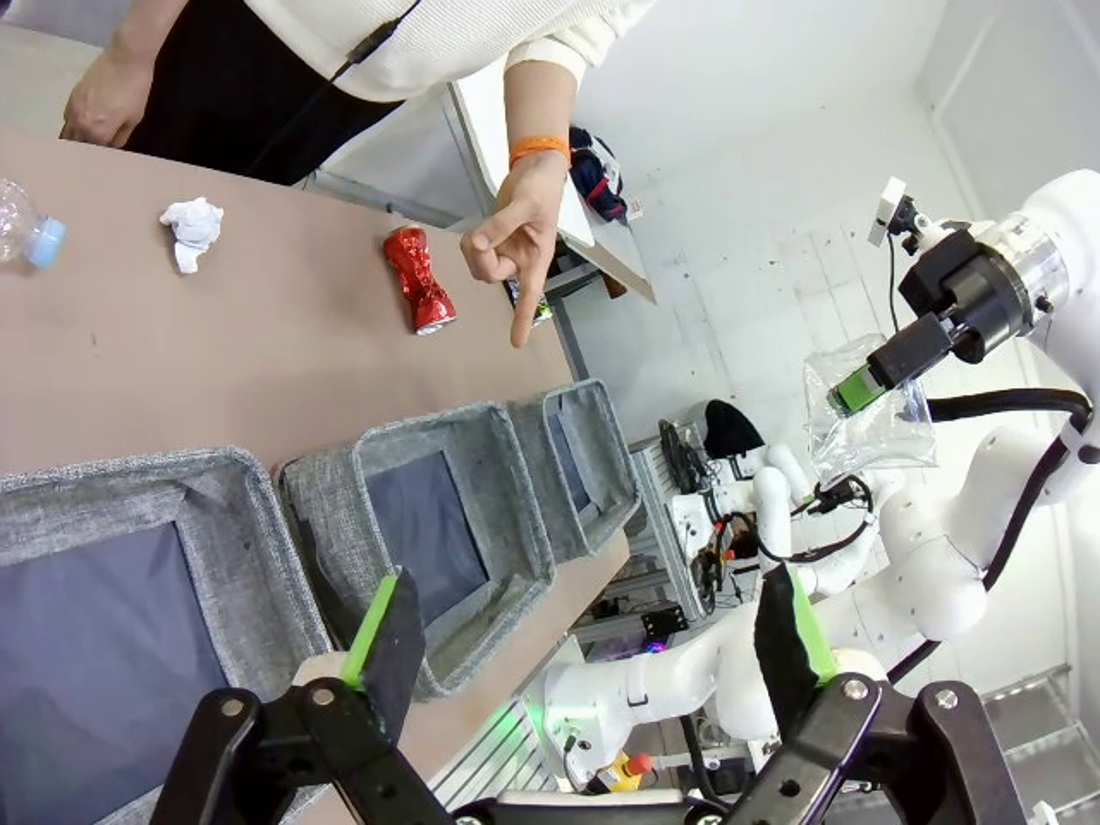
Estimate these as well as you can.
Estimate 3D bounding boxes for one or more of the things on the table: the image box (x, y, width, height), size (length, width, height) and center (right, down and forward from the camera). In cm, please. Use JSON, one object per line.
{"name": "crumpled white paper", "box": [160, 198, 63, 77], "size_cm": [5.8, 3.0, 3.9], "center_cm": [-28.8, -14.3, 43.2]}

